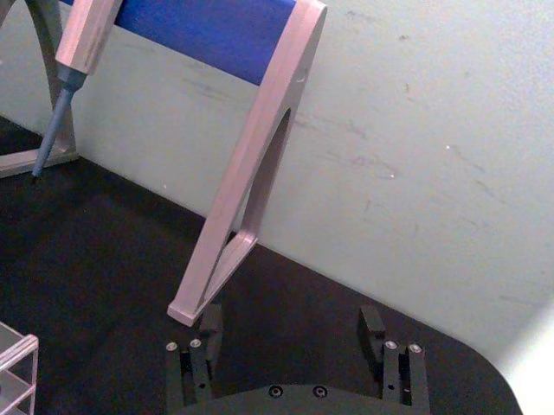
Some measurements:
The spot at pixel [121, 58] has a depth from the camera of 42.2 centimetres.
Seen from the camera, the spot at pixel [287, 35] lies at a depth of 24.5 centimetres.
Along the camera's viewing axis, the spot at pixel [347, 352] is 33.6 centimetres out.
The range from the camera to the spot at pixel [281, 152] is 33.3 centimetres.
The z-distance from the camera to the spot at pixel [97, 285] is 29.6 centimetres.
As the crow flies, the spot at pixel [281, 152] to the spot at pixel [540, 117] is 25.0 centimetres.
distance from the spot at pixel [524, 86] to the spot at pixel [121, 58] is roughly 44.5 centimetres
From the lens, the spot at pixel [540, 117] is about 32.3 centimetres away.
